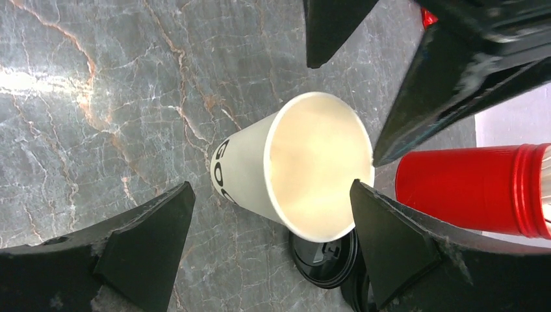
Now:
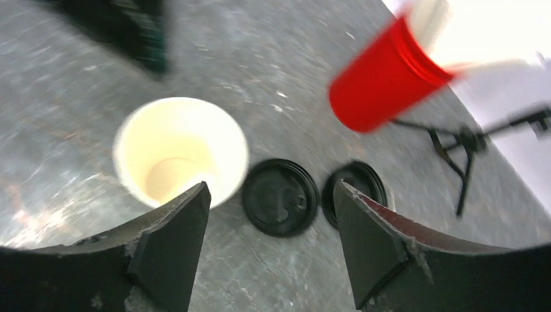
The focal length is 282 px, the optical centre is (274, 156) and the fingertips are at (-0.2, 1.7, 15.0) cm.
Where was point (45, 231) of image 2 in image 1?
[97, 135]
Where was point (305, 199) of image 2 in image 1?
[339, 253]
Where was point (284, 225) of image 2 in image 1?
[310, 267]
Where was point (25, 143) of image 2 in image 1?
[133, 29]
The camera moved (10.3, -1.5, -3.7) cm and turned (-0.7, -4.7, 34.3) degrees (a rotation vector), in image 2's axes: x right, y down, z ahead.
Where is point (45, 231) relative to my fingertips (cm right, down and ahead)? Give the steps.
In image 1: (97, 135)
Lens distortion: small
Corrected for the turn = (97, 135) rotated by (0.7, 4.7, -34.3) degrees = (144, 225)
Disparity in x = 144 − 45 = 99 px
Pixels from centre = 144 − 274 = -130 px
Depth = (focal length × move right − pixels from centre × move ahead) / disparity = (282 × 10.3 − (-130) × (-3.7)) / 99 = (2904.6 − 481) / 99 = 2423.6 / 99 = 24.5 cm
Right of the camera ≈ -20.2 cm
Down from the camera ≈ 6.6 cm
Offset = (right, down, depth) − fingertips = (-20.2, 6.6, 24.5) − (-0.2, 1.7, 15.0) = (-20.0, 4.9, 9.5) cm
Between the fingers? no
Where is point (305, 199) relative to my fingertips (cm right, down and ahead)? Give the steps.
In image 1: (339, 253)
Lens distortion: small
Corrected for the turn = (339, 253) rotated by (0.7, 4.7, -34.3) degrees = (406, 191)
Disparity in x = 406 − 305 = 101 px
Pixels from centre = 406 − 274 = 132 px
Depth = (focal length × move right − pixels from centre × move ahead) / disparity = (282 × 10.3 − 132 × (-3.7)) / 101 = (2904.6 − (-488.4)) / 101 = 3393 / 101 = 33.6 cm
Right of the camera = (x − centre x) × depth / focal length = (305 − 274) × 33.6 / 282 = 3.7 cm
Down from the camera = (y − centre y) × depth / focal length = (199 − 156) × 33.6 / 282 = 5.1 cm
Offset = (right, down, depth) − fingertips = (3.7, 5.1, 33.6) − (-0.2, 1.7, 15.0) = (3.9, 3.4, 18.6) cm
Between the fingers? no
